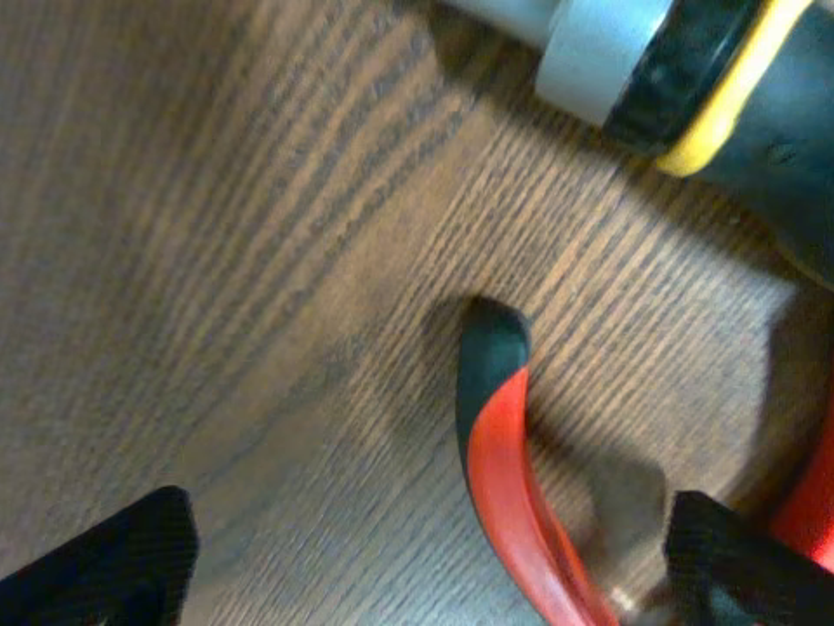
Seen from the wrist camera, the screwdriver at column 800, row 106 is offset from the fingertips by 4.1 centimeters to the right.
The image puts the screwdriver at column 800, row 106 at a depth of 6.2 centimeters.
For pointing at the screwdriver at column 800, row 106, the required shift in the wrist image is up.
